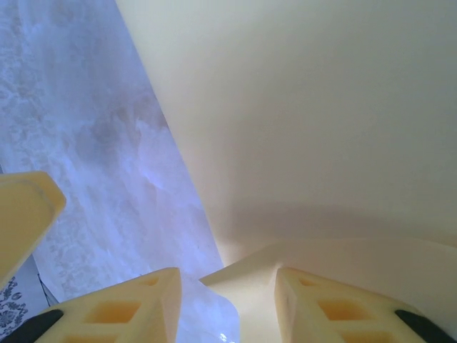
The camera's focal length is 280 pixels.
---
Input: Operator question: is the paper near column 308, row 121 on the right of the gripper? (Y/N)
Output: Y
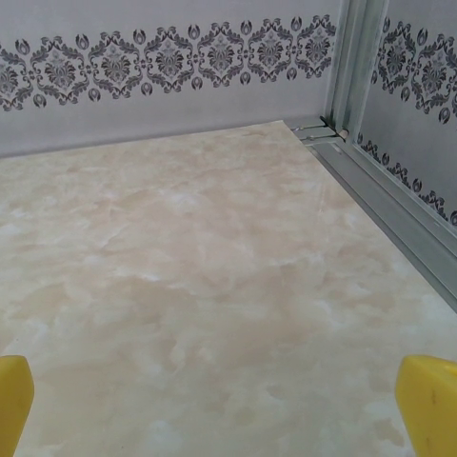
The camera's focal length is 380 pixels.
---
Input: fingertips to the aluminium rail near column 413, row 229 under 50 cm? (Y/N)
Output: Y
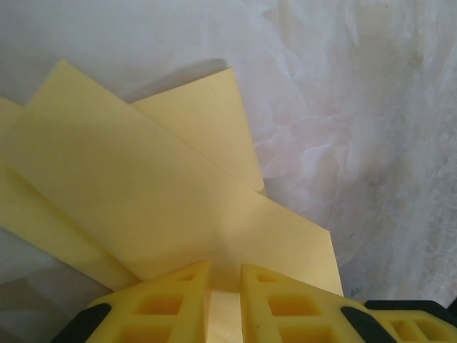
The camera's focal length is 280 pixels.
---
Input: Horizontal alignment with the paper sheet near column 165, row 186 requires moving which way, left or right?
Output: Left
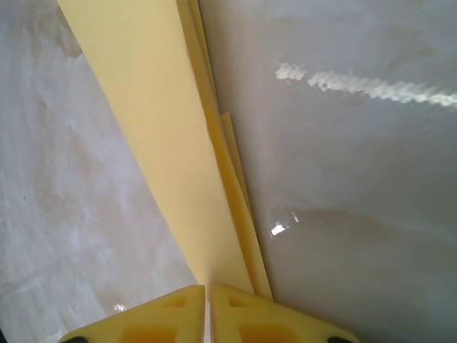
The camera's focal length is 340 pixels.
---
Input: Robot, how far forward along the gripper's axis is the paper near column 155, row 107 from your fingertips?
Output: 2.0 cm
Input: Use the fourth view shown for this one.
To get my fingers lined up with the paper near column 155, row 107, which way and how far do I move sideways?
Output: Left 1.4 cm
